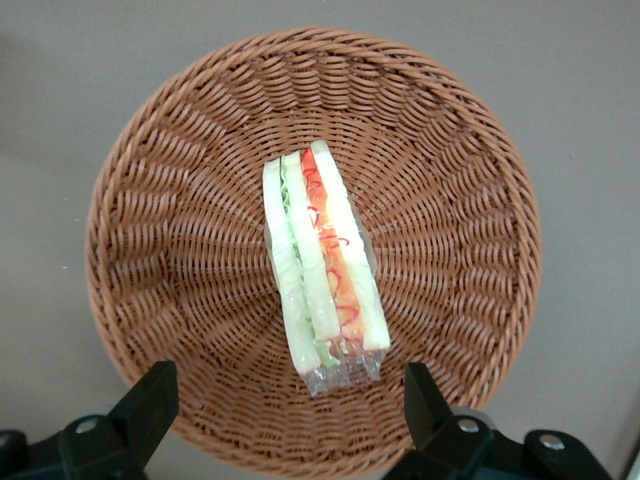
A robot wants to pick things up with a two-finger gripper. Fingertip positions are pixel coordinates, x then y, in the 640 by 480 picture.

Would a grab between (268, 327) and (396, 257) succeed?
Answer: Yes

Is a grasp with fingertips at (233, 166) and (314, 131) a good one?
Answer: No

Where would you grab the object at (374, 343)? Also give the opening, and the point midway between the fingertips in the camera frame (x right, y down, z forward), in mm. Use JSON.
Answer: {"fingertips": [[258, 323], [398, 259]], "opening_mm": 81, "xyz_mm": [3, 24, 204]}

